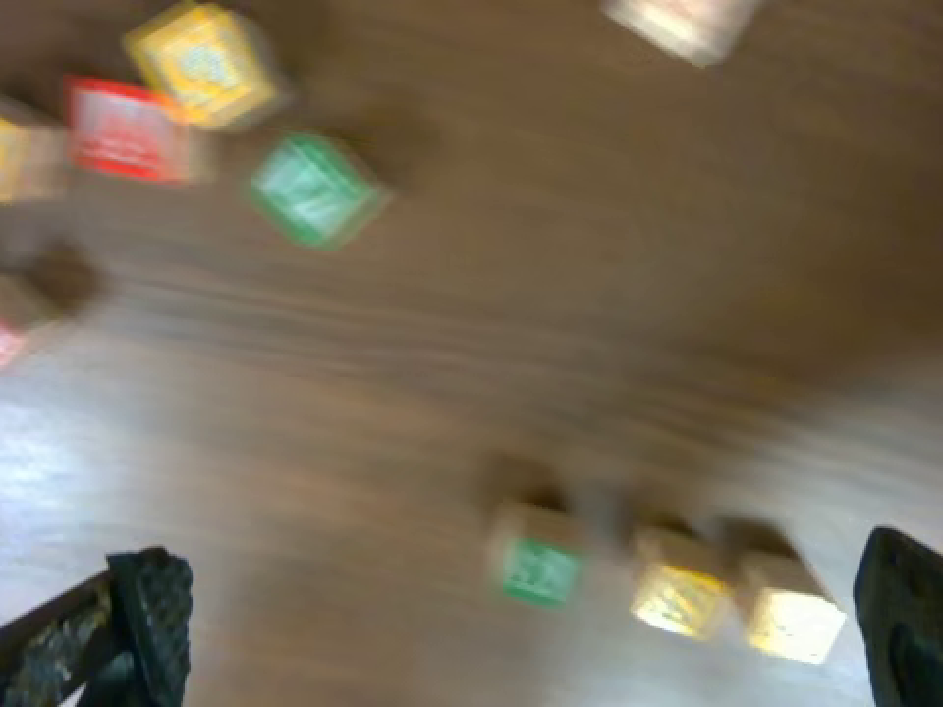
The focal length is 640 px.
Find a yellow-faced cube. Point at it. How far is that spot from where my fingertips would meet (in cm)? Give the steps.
Where the fingertips would meet: pixel (498, 580), depth ≈ 9.5 cm
Yellow-faced cube: pixel (792, 615), depth ≈ 27.9 cm
Ahead = object depth - fingertip depth = 27.9 - 9.5 = 18.4 cm
Right of the fingertips ≈ 12.8 cm
Down from the fingertips ≈ 8.1 cm
Distance = sqrt(ahead^2 + right^2 + down^2) = sqrt(18.4^2 + 12.8^2 + 8.1^2) = 23.8 cm
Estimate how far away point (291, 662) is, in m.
0.33
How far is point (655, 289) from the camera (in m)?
0.27
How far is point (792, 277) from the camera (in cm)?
26.5
